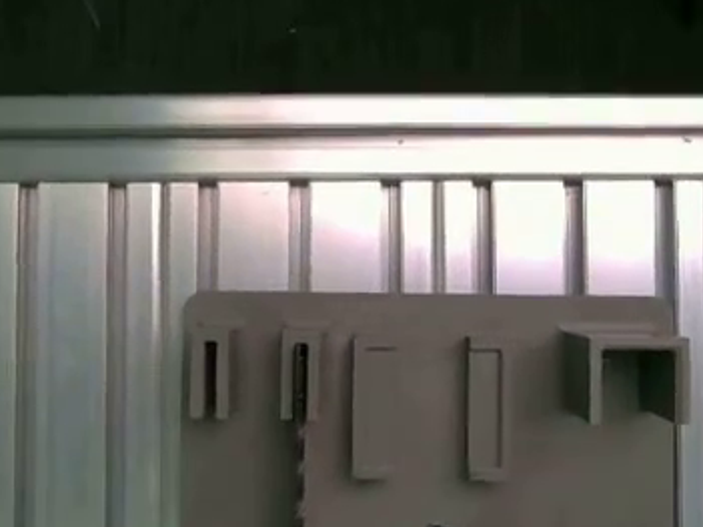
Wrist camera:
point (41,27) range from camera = 46.0 inches
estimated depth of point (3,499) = 13.5 inches
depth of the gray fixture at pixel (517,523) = 13.2 inches
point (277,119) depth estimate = 13.6 inches
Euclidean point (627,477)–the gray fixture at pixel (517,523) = 2.0 inches
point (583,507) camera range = 13.2 inches
